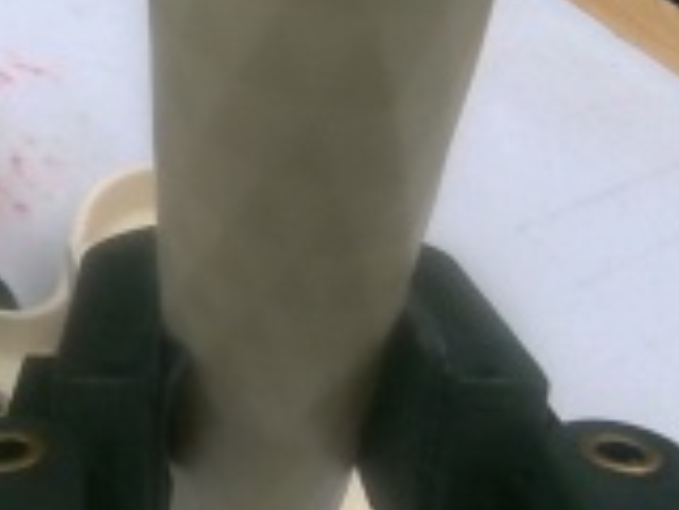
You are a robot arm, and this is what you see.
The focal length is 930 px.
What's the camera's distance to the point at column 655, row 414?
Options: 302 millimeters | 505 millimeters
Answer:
302 millimeters
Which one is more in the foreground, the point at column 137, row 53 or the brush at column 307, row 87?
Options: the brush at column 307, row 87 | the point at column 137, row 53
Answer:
the brush at column 307, row 87
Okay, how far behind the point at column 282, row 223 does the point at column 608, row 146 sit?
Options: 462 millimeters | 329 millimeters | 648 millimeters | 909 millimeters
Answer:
329 millimeters
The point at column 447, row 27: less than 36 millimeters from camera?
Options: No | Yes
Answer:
No
